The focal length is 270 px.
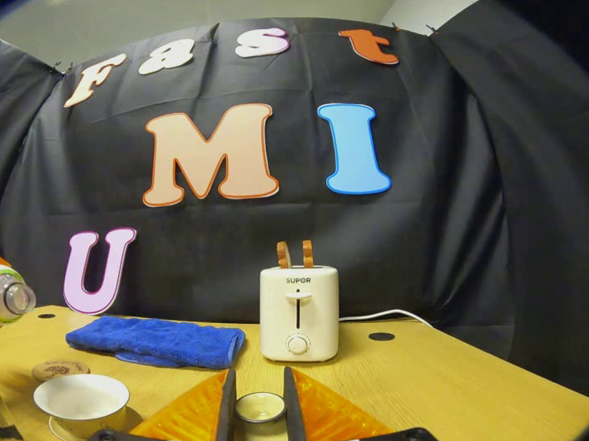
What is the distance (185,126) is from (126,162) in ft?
0.803

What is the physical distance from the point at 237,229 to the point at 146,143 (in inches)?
17.79

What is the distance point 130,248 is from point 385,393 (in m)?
0.800

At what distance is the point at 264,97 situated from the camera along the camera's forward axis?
2.422 feet

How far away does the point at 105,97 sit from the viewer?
780 mm

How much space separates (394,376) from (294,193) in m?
0.544

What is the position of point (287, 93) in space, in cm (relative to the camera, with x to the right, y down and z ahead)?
(-0.9, -44.7, 73.8)

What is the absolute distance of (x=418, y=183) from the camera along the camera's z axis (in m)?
0.672

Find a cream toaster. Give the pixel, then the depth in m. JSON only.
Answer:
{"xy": [299, 312], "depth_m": 0.399}

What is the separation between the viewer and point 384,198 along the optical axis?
683mm

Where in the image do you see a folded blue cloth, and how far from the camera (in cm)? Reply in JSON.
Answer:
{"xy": [155, 342], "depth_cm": 37.4}

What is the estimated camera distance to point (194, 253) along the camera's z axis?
0.706 m

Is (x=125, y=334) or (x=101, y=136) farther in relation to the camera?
(x=101, y=136)

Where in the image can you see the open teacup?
(81, 397)

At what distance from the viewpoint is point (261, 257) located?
701 mm

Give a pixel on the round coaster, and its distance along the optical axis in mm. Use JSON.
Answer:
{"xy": [60, 369], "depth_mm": 228}

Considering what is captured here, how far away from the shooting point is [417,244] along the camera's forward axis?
661 mm

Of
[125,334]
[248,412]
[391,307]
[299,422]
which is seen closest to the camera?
[299,422]

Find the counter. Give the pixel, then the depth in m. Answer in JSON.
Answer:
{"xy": [437, 384], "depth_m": 0.266}

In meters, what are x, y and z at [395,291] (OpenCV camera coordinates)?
(0.278, 0.209, 0.659)

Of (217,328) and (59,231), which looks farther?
(59,231)

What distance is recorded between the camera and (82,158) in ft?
2.450
